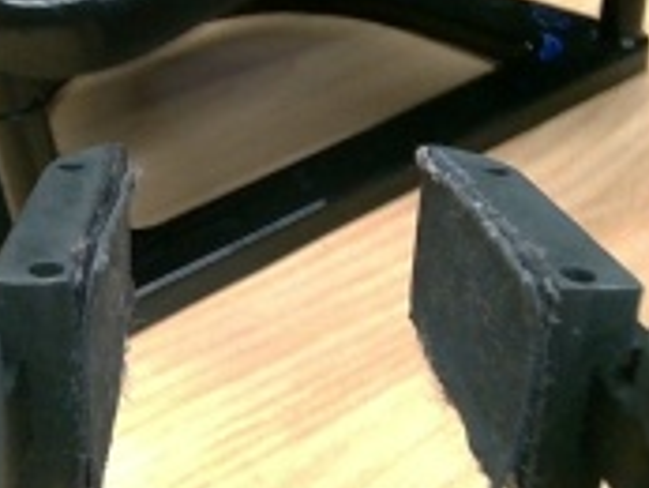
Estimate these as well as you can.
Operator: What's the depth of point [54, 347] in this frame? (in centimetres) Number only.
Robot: 7.3
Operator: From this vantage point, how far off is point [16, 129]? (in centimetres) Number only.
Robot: 19.4
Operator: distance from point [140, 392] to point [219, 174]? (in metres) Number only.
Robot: 0.109
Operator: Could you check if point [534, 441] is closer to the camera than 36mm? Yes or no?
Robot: no
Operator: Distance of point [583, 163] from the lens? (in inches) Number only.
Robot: 11.9
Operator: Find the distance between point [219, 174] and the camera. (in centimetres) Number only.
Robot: 30.8
